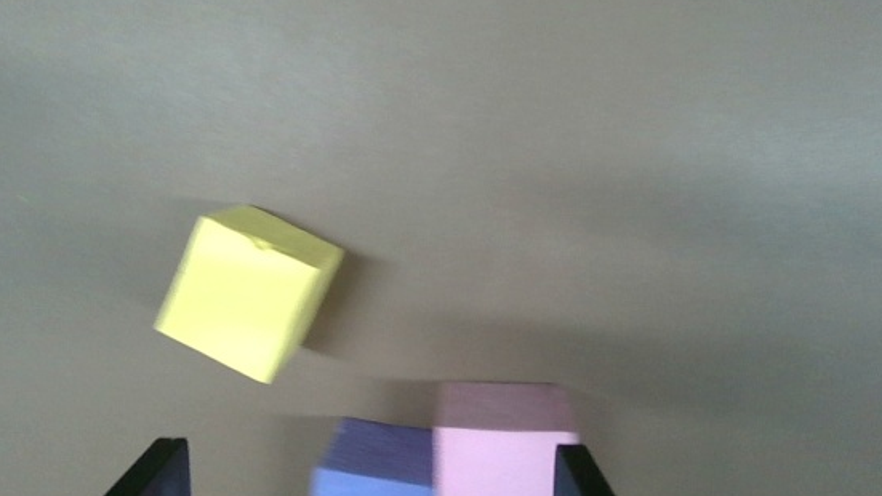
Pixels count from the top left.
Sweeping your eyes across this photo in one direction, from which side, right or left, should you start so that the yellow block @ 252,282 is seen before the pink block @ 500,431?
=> left
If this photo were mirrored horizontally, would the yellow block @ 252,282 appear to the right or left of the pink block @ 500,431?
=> right
